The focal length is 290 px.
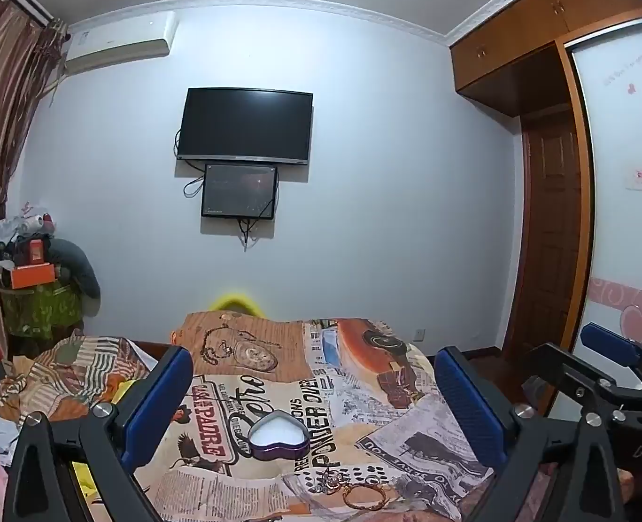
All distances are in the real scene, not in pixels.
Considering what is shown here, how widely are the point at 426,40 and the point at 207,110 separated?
1.700 m

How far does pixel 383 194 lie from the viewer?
1.706 m

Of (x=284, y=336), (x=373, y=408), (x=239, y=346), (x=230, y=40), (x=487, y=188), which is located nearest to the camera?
(x=373, y=408)

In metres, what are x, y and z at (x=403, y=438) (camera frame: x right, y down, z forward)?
(0.154, 0.325, 0.443)

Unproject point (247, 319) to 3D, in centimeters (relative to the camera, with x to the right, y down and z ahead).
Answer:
(-25.5, 20.4, 97.1)

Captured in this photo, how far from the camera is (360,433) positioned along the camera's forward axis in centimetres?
43.4

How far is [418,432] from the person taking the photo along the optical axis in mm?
463

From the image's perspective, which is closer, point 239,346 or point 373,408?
point 373,408

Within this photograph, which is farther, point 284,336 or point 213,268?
point 213,268

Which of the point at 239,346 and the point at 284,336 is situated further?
the point at 284,336

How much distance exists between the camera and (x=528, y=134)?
173.3 centimetres

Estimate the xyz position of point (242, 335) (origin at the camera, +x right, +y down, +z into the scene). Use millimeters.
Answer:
(-246, 233, 859)

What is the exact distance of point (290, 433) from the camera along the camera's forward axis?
1.391ft

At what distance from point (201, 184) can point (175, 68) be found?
0.825 meters

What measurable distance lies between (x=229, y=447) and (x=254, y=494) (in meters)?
0.114

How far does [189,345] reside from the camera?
2.404 ft

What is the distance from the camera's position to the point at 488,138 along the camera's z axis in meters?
1.835

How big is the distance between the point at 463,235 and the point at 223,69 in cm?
192.9

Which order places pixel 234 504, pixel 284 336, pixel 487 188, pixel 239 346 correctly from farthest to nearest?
1. pixel 487 188
2. pixel 284 336
3. pixel 239 346
4. pixel 234 504

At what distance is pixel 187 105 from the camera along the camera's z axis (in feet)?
4.360

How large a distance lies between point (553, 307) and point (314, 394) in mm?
1920

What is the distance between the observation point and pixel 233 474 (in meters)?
0.331

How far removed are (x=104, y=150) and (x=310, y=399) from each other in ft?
5.852
